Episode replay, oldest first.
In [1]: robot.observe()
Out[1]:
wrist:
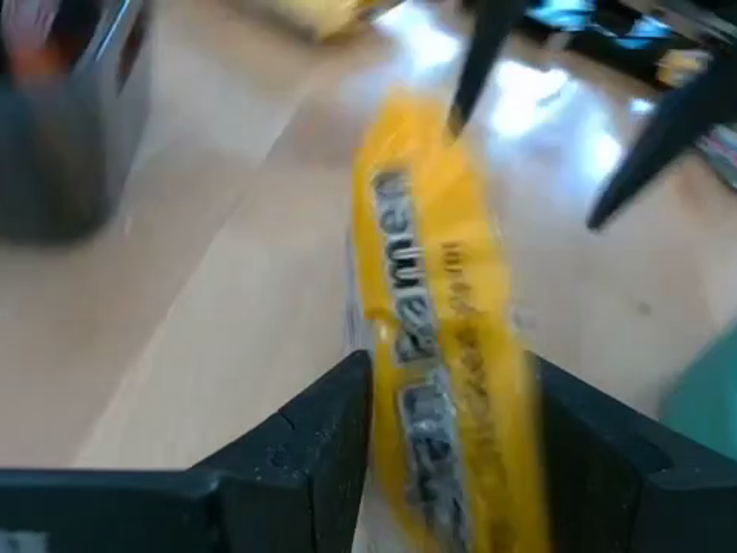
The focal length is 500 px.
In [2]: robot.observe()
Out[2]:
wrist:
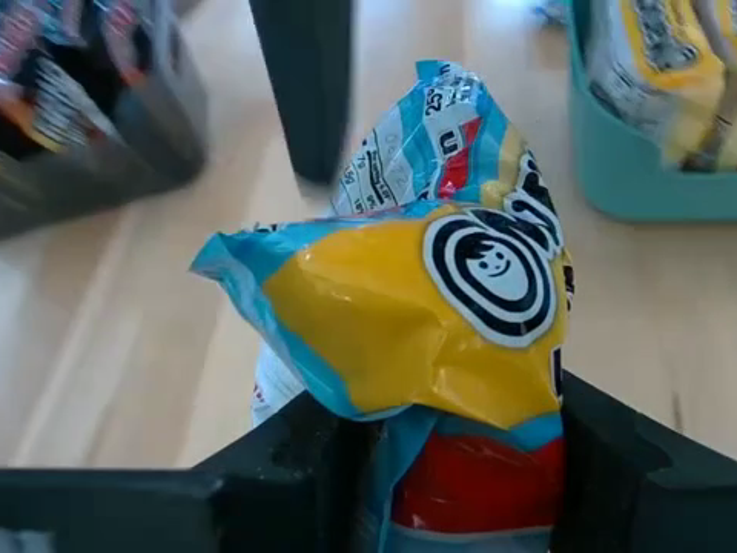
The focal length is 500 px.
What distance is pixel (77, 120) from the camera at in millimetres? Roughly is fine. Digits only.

313

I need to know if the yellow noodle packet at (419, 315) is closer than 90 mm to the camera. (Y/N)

Y

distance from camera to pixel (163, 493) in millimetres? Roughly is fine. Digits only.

36

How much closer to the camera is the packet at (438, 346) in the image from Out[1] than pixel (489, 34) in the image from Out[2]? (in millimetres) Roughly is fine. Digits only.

296

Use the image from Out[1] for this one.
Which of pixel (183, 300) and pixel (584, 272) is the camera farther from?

pixel (584, 272)

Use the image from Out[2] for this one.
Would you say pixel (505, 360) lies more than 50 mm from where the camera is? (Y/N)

Y

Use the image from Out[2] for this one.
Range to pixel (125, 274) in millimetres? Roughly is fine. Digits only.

324

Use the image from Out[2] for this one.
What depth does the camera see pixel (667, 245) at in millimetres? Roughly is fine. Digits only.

266

